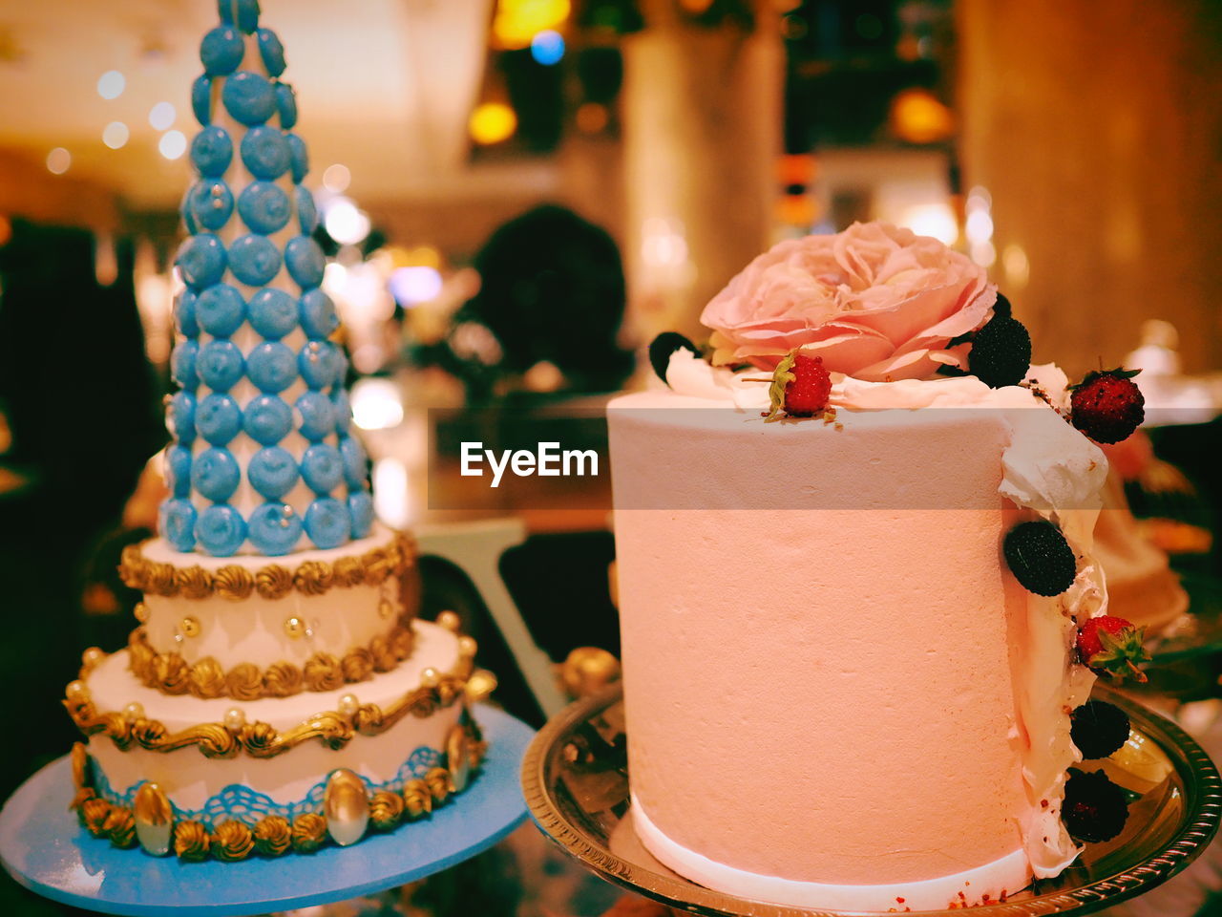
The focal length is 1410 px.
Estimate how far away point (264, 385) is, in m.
0.667
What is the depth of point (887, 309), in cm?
54.5
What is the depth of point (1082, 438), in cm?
52.8
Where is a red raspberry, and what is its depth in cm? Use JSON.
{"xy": [1107, 405], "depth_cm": 53.6}
